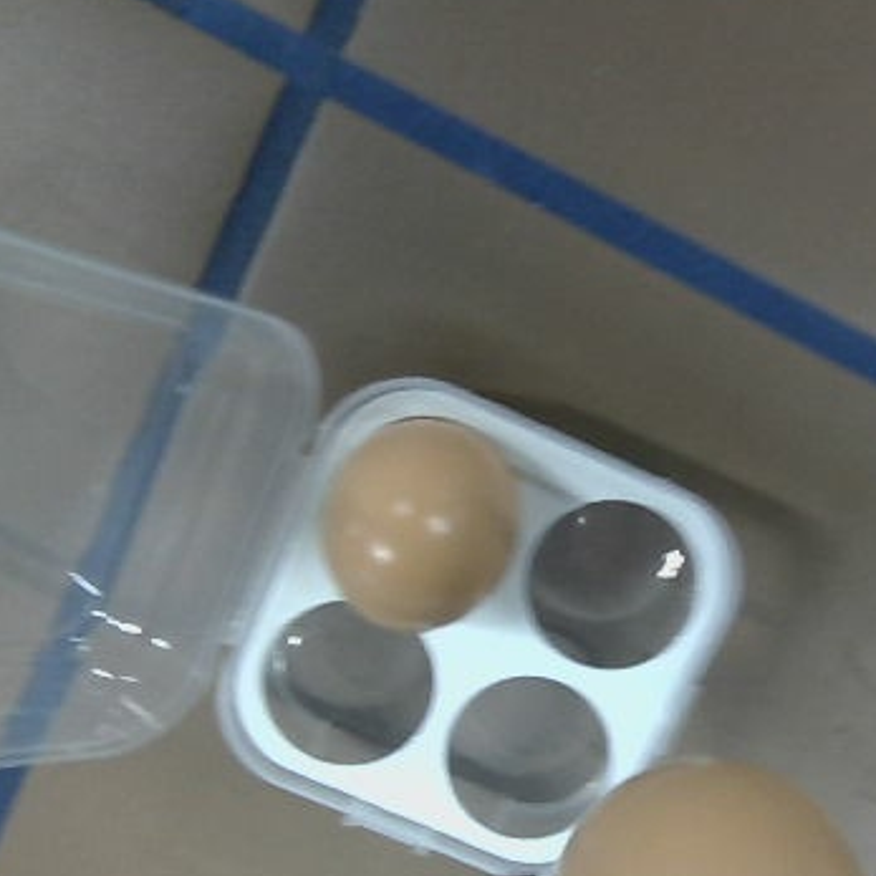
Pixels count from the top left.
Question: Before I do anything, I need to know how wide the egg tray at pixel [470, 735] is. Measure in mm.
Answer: The real width of the egg tray at pixel [470, 735] is roughly 100 mm.

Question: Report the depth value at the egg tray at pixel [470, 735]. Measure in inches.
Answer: The distance between the lens and the egg tray at pixel [470, 735] is 11.1 in.

